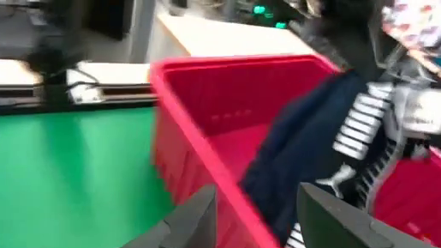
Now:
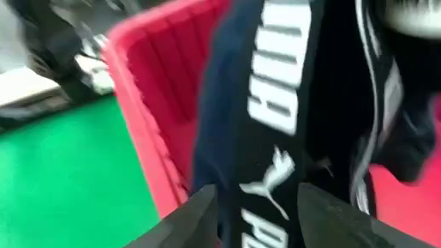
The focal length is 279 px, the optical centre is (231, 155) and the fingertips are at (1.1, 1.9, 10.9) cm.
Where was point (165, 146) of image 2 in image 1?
[211, 147]
